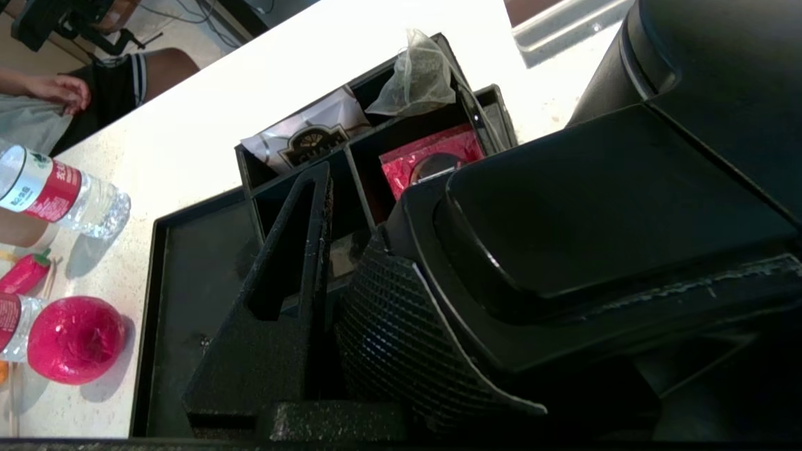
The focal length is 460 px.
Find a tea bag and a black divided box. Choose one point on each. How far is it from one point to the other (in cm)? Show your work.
Tea bag: at (415, 78), depth ≈ 26.8 cm
Black divided box: at (356, 148), depth ≈ 30.8 cm
Difference across the image ≈ 5.0 cm
Depth difference = 30.8 − 26.8 = 4.0 cm
Distance = √(difference across the image² + depth difference²) = √(5.0² + 4.0²) = 6.4 cm
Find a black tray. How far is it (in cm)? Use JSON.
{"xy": [187, 296], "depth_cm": 43.0}
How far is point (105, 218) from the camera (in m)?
0.513
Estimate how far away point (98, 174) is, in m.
0.605
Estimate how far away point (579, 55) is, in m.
0.347
